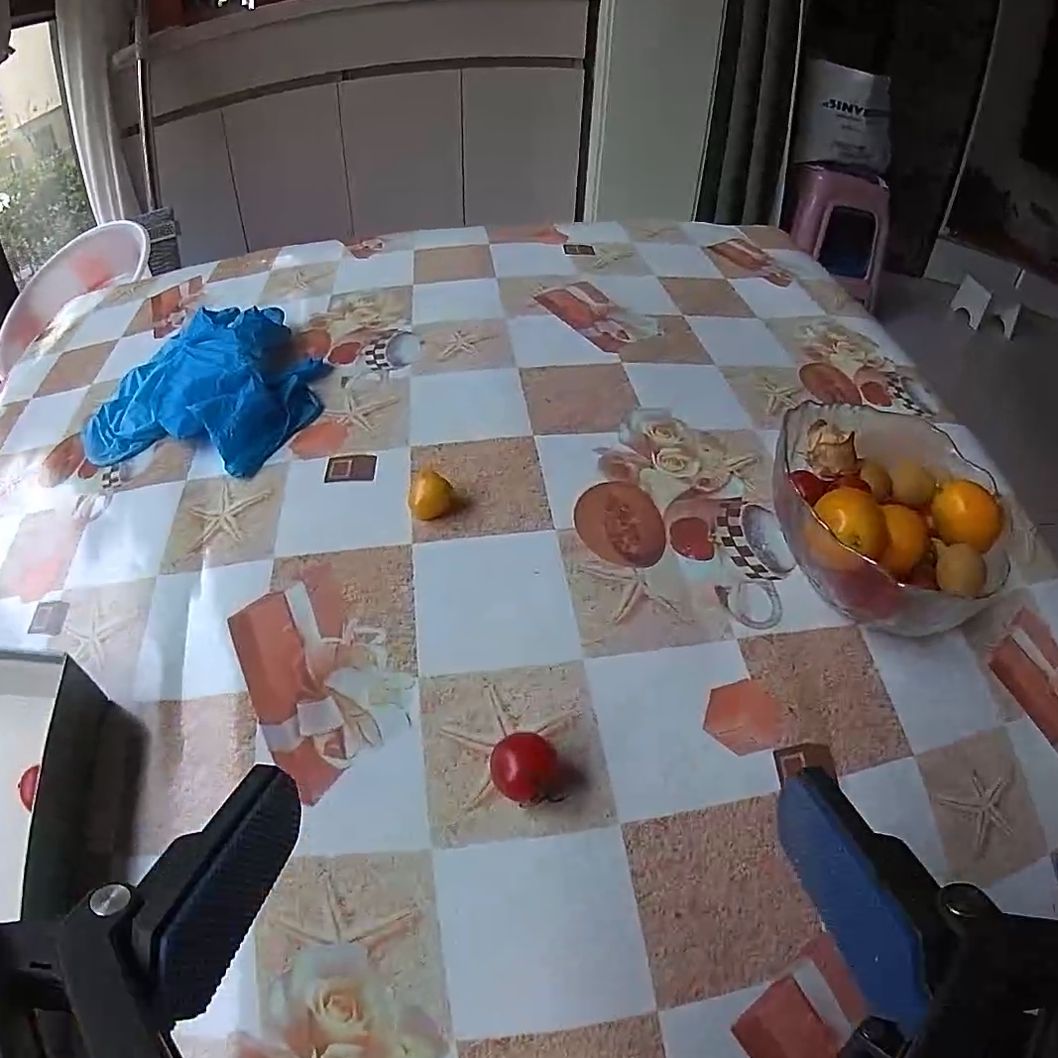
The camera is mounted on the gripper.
**Question:** If the small orange fruit near (964, 509) and the tomato near (523, 764) got mixed up and traded places, where would the small orange fruit near (964, 509) sit relative to the tomato near (523, 764) afterward, right or left?
**Answer:** left

**Question:** If the picture were mirrored vertically, on which side of the small orange fruit near (964, 509) would the tomato near (523, 764) show up, left or right?
**Answer:** left

**Question:** If y counts upward from the bottom of the image, does min(y of the tomato near (523, 764), y of the small orange fruit near (964, 509)) equal the y of the tomato near (523, 764)?
**Answer:** yes

